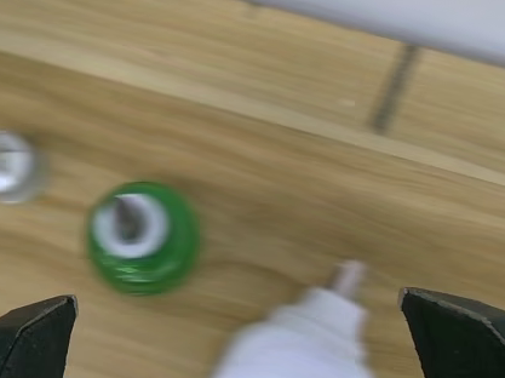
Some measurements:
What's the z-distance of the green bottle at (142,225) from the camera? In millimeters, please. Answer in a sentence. Relative to the camera, the green bottle at (142,225) sits at a depth of 180 millimeters.
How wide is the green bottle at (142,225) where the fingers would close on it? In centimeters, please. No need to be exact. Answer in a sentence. The real width of the green bottle at (142,225) is roughly 4 centimeters.
